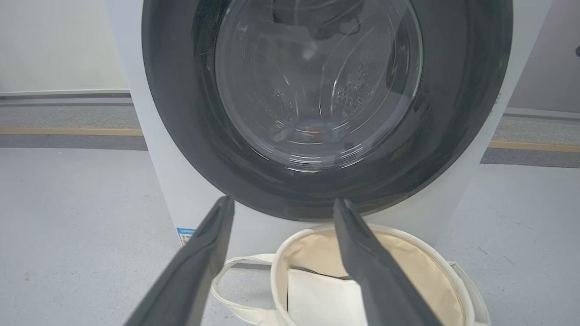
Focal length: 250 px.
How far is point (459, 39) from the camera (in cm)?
29.1
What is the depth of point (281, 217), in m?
0.476
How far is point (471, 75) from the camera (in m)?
0.307
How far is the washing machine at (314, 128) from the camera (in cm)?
40.7
